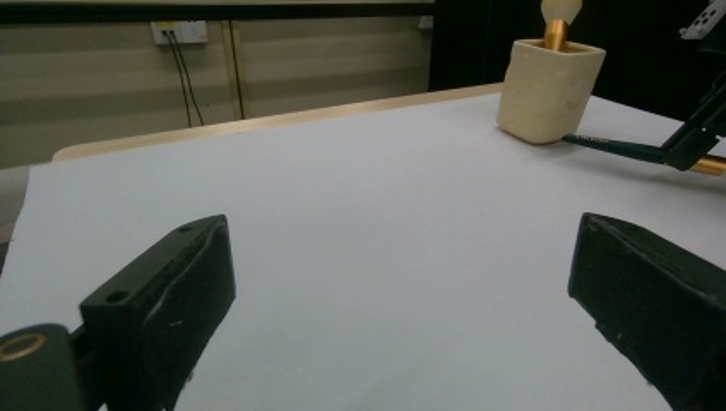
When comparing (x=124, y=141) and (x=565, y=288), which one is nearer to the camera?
(x=565, y=288)

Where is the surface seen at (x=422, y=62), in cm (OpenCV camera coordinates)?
(30.3, -74.5, 192.6)

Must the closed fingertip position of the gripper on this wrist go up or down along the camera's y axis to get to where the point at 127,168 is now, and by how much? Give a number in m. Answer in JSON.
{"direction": "up", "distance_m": 0.044}

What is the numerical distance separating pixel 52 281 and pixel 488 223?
1.054 feet

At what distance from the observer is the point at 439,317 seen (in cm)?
22.9

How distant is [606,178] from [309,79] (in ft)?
4.749

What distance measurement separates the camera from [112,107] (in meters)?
1.282

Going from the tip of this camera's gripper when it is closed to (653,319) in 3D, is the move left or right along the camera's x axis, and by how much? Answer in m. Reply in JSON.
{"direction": "right", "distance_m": 0.046}

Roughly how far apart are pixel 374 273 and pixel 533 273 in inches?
4.54

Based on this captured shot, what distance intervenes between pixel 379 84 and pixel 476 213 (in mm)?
1639

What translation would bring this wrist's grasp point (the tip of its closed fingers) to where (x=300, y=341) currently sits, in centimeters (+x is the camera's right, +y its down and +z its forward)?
(-4.6, 7.0, 9.8)

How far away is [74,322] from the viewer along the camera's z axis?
0.703ft

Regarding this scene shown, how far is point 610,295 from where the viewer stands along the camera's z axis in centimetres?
8.1

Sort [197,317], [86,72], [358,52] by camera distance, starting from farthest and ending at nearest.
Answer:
[358,52]
[86,72]
[197,317]

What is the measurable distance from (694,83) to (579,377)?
981 mm

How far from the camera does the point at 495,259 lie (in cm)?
27.7

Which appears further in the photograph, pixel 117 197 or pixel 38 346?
pixel 117 197

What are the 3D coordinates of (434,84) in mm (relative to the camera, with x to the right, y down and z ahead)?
(296, -510, 1562)

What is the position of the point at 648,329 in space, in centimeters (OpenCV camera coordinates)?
(5.5, 2.4, 7.2)

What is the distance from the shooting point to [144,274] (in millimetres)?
65

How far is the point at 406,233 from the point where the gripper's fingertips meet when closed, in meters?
0.187

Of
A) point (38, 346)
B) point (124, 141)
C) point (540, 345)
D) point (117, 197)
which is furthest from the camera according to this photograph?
point (124, 141)

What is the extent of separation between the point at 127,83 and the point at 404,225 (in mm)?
1359

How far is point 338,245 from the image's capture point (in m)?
0.283

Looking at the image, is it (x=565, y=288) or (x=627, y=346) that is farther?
(x=565, y=288)

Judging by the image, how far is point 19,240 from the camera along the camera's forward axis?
276 millimetres

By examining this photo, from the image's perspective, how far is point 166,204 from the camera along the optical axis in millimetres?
318
